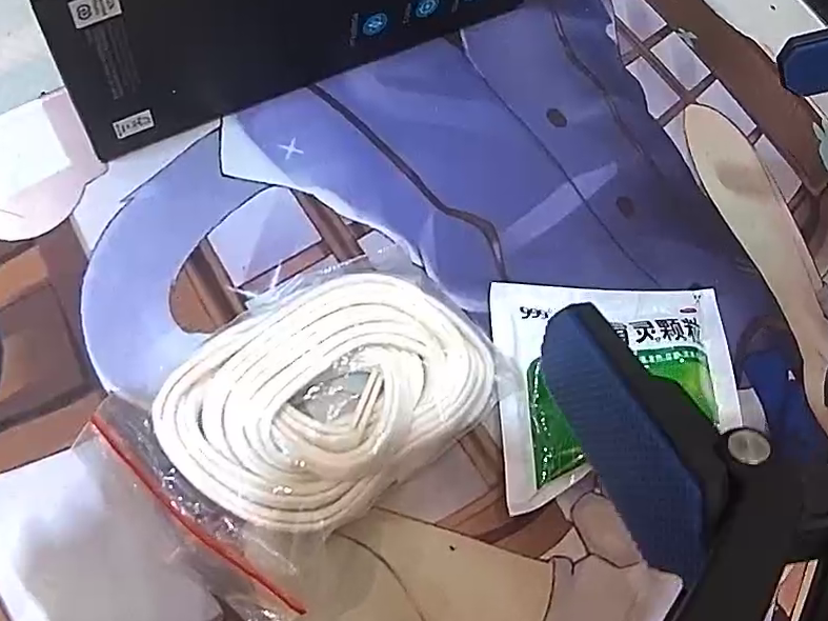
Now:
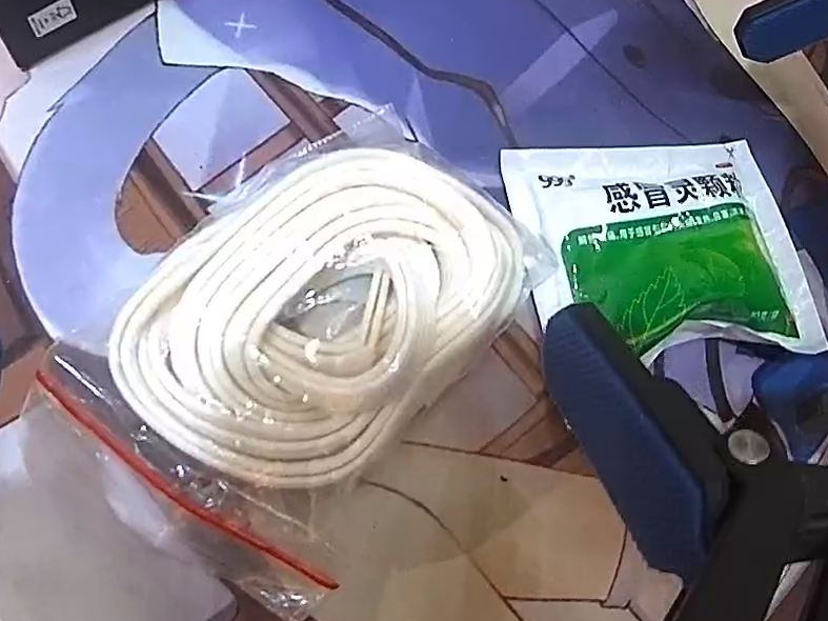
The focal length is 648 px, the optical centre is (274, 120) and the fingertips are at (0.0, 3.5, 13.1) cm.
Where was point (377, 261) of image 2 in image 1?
[374, 366]
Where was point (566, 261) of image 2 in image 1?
[530, 382]
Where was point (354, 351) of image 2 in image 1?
[345, 433]
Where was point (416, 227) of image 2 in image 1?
[409, 342]
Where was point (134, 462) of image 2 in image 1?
[160, 495]
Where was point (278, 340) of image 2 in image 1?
[287, 417]
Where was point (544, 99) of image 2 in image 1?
[537, 240]
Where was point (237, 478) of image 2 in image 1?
[240, 518]
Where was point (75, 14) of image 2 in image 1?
[152, 123]
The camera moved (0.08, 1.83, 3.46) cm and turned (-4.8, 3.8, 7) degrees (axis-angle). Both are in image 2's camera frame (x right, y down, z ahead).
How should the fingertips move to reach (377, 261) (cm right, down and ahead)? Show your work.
Same point in image 1: (374, 366)
Lens distortion: too large to triangulate
Estimated depth: about 13.2 cm
Right of the camera = (x - centre x) * depth / focal length = (377 - 274) * 13.2 / 648 = 2.1 cm
Down from the camera = (y - centre y) * depth / focal length = (261 - 120) * 13.2 / 648 = 2.9 cm
Offset = (right, down, depth) - fingertips = (2.1, 2.9, 13.2) - (0.0, 3.5, 13.1) = (2.1, -0.6, 0.1) cm
Would closing now pinch that exact spot? maybe
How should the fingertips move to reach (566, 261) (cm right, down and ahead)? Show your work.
Same point in image 1: (530, 382)
Lens distortion: too large to triangulate
Estimated depth: about 13.7 cm
Right of the camera: about 6.8 cm
Down from the camera: about 3.3 cm
Offset = (right, down, depth) - fingertips = (6.8, 3.3, 13.7) - (0.0, 3.5, 13.1) = (6.8, -0.2, 0.6) cm
Would closing now pinch that exact spot? no
